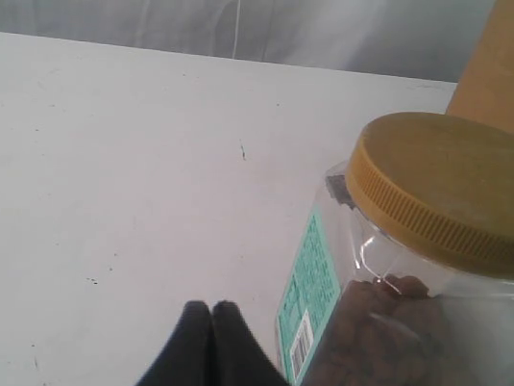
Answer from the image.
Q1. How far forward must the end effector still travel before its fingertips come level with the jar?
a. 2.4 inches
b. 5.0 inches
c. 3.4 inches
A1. a.

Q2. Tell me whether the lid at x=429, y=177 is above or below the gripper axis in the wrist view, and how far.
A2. Up 0.8 inches

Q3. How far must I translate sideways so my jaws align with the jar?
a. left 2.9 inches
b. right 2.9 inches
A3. b.

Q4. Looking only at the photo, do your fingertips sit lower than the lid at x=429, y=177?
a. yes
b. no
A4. a.

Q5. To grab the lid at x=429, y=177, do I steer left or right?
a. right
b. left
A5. a.

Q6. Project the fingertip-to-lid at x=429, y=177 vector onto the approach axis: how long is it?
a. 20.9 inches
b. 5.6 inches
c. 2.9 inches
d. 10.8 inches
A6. c.

